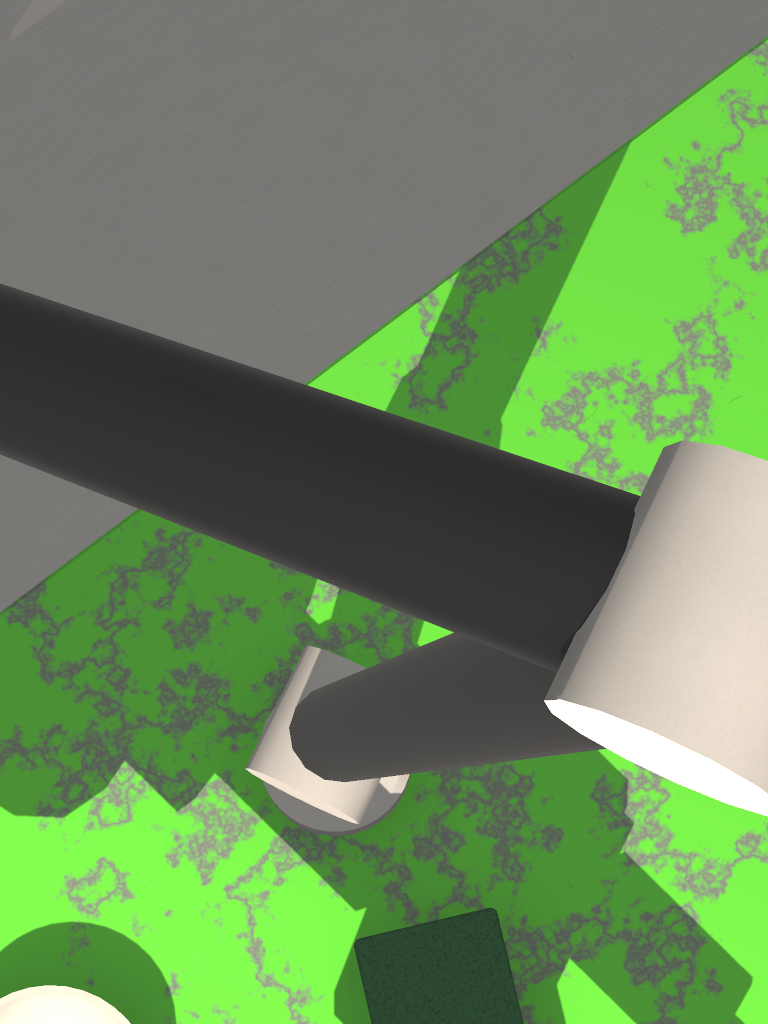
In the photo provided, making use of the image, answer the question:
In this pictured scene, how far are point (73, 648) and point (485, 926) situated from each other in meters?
0.231

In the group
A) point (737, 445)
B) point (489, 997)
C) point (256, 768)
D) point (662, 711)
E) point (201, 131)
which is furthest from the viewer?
point (201, 131)

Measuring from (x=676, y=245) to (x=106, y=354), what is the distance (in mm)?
676

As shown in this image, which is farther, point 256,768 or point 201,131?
point 201,131

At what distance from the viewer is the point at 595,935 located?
1176 millimetres

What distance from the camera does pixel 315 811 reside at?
1152 mm

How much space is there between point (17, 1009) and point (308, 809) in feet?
0.515

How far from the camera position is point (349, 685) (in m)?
0.915

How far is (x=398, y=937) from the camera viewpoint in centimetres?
114.0

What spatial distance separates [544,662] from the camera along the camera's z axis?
52.8cm

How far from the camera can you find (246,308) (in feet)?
6.160

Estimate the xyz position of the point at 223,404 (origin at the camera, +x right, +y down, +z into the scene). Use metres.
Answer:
(-0.036, -0.024, 0.576)

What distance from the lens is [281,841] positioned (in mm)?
1184

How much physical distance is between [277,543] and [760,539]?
0.120 metres

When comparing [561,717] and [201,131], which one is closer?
[561,717]

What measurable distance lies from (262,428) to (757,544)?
12.6cm

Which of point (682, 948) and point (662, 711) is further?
point (682, 948)

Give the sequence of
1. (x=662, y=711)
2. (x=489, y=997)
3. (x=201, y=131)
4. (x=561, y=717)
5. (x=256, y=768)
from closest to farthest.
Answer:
(x=662, y=711) → (x=561, y=717) → (x=256, y=768) → (x=489, y=997) → (x=201, y=131)

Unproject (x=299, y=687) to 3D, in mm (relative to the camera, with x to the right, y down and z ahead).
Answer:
(-35, 72, 1070)

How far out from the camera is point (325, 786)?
105.4cm

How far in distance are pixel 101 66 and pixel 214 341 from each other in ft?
0.744

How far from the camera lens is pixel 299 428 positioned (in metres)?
0.562

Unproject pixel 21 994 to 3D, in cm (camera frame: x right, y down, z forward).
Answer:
(-16.0, 21.3, 114.2)
